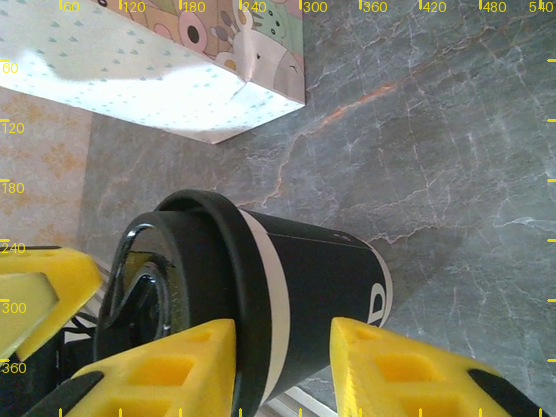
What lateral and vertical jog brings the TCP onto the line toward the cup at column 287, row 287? Translate 0.1 inches to the right and 0.1 inches up.
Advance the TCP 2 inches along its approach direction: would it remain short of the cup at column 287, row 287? no
